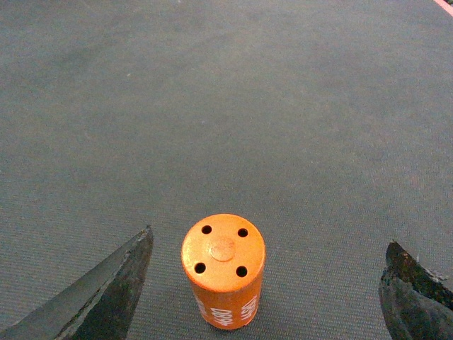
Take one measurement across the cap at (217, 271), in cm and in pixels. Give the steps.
Physical span ≈ 3.9 cm
Opposite edges: (185, 271), (262, 271)
Span in the image = 262 − 185 = 77 px
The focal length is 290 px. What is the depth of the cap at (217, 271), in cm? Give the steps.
Depth = focal length × physical span / span in the image = 290 × 3.9 / 77 = 14.7 cm
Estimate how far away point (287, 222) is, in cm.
25.6
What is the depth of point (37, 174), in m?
0.303
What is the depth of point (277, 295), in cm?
21.1
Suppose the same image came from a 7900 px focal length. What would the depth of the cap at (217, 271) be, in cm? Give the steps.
Depth = focal length × physical span / span in the image = 7900 × 3.9 / 77 = 400.1 cm
